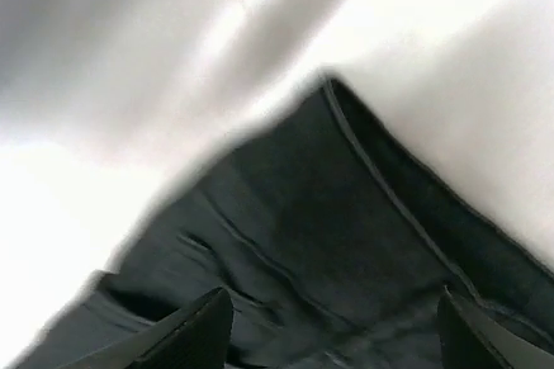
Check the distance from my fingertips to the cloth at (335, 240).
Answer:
5.0 centimetres
